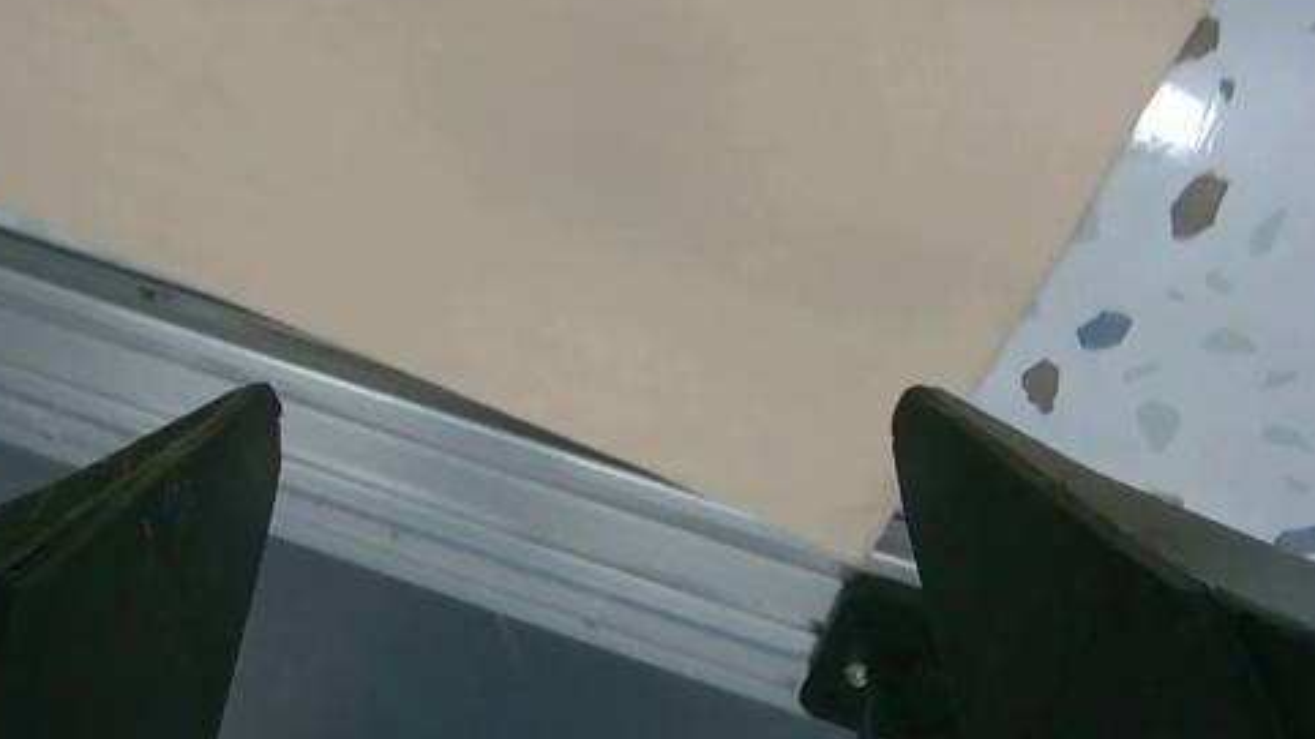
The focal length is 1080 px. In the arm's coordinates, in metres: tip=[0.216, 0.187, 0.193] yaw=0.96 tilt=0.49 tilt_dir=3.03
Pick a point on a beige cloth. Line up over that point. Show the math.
Beige cloth: at (637, 17)
Going straight down, the gripper lands at: (747, 74)
Offset right in the picture ≈ -0.032 m
Offset up in the picture ≈ 0.014 m
Picture right, in the arm's axes = (cos(yaw), sin(yaw)) = (cos(0.96), sin(0.96)) = (0.574, 0.819)
Picture up, in the arm's axes = (-sin(yaw), cos(yaw)) = (-0.819, 0.574)
Move = offset right × picture right + offset up × picture up = -0.032 × (0.574, 0.819) + 0.014 × (-0.819, 0.574) = (-0.030, -0.018) m
Target = tip + move = (0.216, 0.187) + (-0.030, -0.018) = (0.186, 0.169) m
Distance to move = √((-0.030)² + (-0.018)²) = 0.035 m
Lined up already (within 0.02 m)? 0.035 ≥ 0.02, so no
